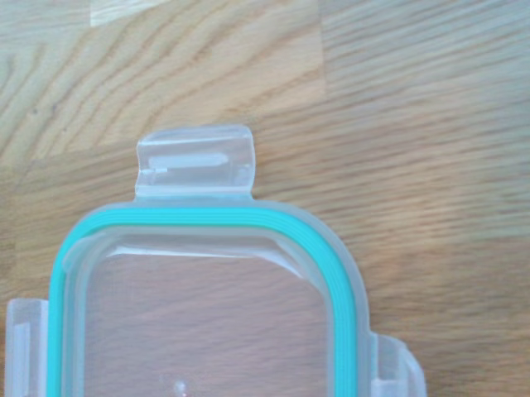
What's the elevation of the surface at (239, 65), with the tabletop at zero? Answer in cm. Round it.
about 0 cm
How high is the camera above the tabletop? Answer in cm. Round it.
about 15 cm
